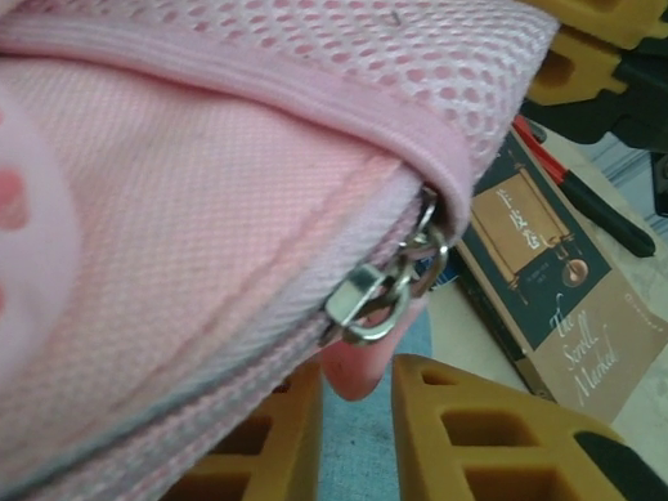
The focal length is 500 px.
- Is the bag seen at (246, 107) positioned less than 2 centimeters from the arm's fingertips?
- no
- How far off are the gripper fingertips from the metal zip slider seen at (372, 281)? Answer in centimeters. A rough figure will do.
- 4 centimeters
